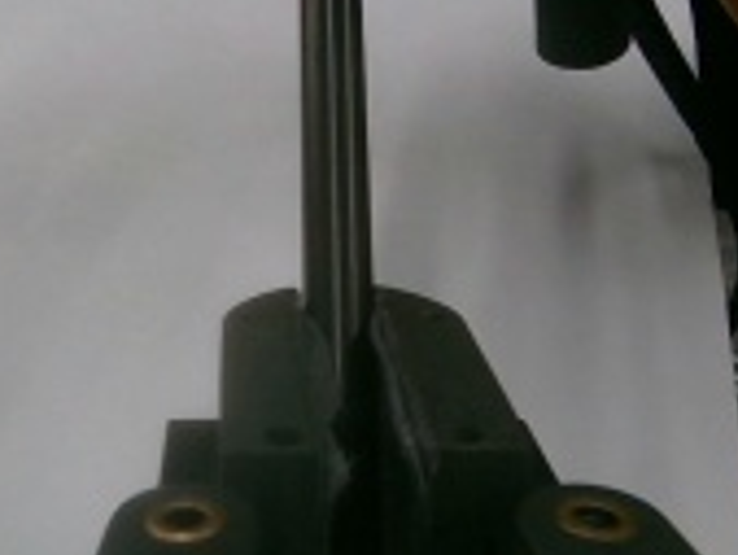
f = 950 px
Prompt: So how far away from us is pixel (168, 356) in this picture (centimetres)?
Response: approximately 23.2 centimetres

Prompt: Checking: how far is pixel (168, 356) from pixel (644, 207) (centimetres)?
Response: approximately 18.5 centimetres

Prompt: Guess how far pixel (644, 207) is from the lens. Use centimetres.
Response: approximately 34.1 centimetres

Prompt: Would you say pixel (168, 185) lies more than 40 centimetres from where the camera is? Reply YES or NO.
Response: NO

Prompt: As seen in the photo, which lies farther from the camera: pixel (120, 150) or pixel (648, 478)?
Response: pixel (120, 150)

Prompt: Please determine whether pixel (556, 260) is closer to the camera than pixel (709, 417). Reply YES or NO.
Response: NO

